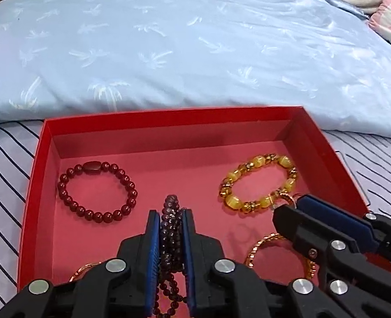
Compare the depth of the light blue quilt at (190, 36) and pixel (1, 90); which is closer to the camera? Pixel (1, 90).
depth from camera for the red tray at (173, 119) 20.8 centimetres.
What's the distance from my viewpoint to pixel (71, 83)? 22.0 centimetres.
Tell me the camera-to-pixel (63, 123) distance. 18.1 centimetres.
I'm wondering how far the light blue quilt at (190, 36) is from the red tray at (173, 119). 17.7 centimetres.
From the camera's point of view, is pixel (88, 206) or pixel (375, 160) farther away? Pixel (375, 160).
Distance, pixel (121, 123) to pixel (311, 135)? 17.3 centimetres.
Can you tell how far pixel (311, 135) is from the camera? 22.5 centimetres.
